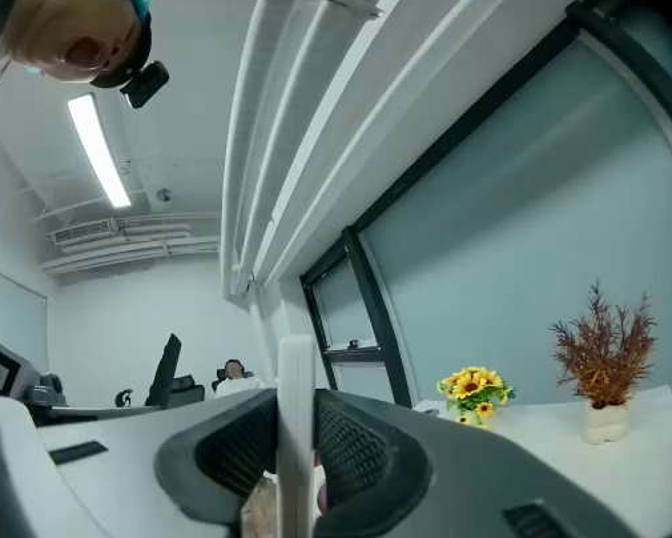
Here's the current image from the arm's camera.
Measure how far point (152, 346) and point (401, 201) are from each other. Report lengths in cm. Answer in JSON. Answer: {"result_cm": 321.5}
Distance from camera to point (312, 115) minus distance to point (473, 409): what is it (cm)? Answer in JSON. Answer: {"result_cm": 35.6}
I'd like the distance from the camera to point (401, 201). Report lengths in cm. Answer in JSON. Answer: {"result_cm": 112.6}
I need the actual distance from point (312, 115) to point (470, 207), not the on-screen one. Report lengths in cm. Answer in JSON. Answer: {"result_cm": 76.7}
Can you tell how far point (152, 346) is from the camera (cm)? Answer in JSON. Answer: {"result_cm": 187.2}
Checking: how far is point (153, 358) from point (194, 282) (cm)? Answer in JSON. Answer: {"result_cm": 124.4}
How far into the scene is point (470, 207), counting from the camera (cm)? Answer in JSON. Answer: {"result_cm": 81.8}
